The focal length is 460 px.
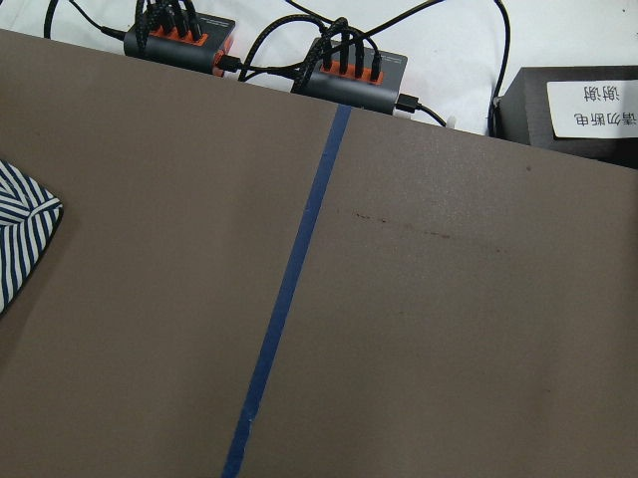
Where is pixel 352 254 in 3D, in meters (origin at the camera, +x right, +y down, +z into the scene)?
(0.022, 0.011, 0.312)

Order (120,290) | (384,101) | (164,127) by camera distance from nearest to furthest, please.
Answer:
(120,290), (164,127), (384,101)

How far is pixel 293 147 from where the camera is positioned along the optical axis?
332 millimetres

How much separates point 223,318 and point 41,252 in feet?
0.458

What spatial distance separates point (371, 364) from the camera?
0.294 meters

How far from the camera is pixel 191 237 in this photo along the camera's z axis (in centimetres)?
32.0

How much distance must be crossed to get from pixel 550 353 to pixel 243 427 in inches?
7.83

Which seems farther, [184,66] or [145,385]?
[184,66]

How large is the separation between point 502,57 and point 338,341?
13.20 inches

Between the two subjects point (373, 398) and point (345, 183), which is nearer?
point (373, 398)

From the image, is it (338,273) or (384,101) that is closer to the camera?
(338,273)

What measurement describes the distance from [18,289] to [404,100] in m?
0.340

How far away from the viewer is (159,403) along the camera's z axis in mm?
295

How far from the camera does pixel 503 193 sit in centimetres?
31.7

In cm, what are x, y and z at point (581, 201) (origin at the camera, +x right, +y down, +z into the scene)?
(17.8, -2.4, 31.3)

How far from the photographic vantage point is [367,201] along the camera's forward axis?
1.050ft

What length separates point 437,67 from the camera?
455 mm

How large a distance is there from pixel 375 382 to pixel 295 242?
4.15 inches

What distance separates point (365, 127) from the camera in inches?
13.10

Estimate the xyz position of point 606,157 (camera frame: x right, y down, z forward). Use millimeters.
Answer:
(221, -61, 354)

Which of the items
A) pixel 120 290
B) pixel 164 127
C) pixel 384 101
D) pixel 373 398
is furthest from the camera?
pixel 384 101

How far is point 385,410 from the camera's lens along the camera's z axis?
287 mm

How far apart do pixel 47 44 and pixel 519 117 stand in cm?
38.3
